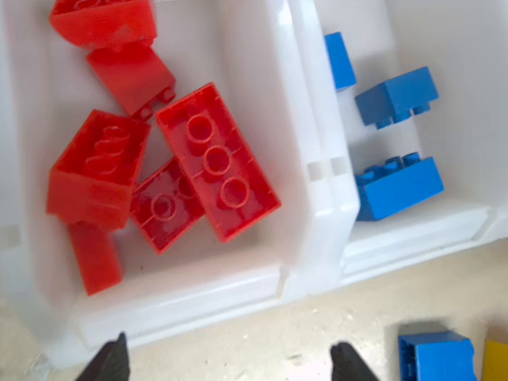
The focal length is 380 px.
Input: Check whether the width of the red lego at x=199, y=128 is under 20 millimeters. Return JSON.
Output: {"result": false}
Input: Please identify which of the blue brick at x=437, y=353 and the red lego at x=199, y=128 is nearest the camera. Return JSON.
Output: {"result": "red lego"}
Input: What would the red lego at x=199, y=128 measure tip to tip? Answer in mm. Return JSON.
Output: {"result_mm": 63}
Input: What depth would a depth sensor at the camera report for the red oblong plastic brick at x=101, y=16? Answer in mm. Return JSON.
Output: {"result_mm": 177}
